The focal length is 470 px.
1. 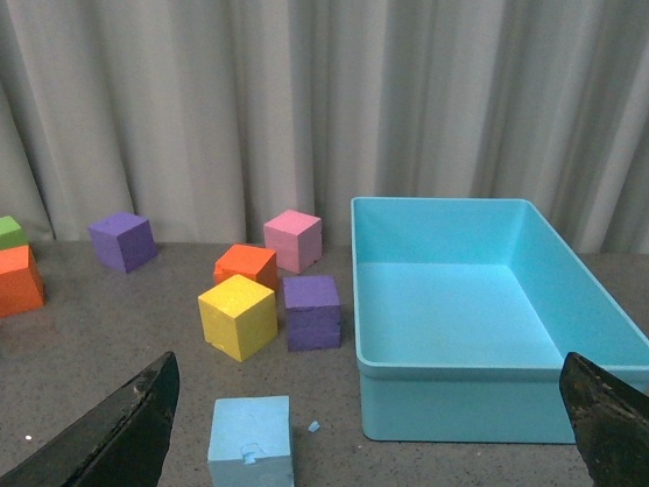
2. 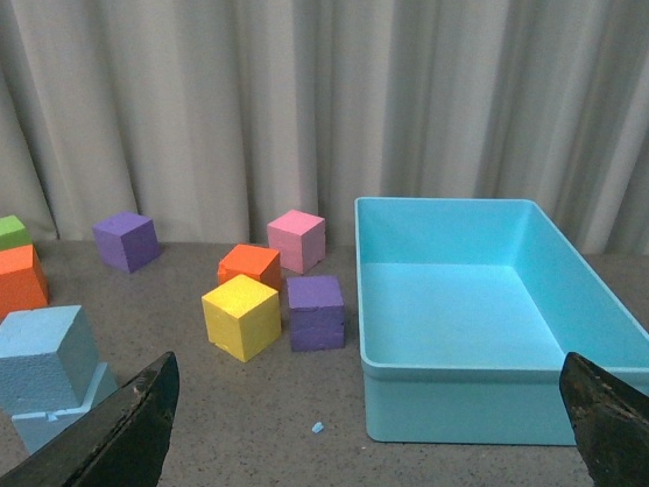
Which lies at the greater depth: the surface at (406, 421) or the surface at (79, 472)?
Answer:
The surface at (406, 421)
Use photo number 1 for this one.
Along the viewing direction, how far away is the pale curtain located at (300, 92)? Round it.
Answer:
64 centimetres
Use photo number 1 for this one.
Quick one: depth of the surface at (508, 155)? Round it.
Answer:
72 centimetres
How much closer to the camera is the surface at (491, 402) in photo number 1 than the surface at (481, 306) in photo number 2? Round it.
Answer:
21 centimetres
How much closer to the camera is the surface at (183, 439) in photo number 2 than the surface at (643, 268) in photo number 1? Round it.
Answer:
27 centimetres
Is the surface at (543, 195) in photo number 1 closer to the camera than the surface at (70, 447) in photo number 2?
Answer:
No
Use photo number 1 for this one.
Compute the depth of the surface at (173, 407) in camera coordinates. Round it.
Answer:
10 centimetres
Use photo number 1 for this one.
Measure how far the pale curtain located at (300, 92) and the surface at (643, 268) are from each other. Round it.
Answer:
56 centimetres
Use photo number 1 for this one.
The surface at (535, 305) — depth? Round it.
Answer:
57 centimetres
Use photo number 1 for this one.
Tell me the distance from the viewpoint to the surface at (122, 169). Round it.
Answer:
70 centimetres
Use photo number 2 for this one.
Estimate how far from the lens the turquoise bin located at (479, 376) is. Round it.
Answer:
35 centimetres
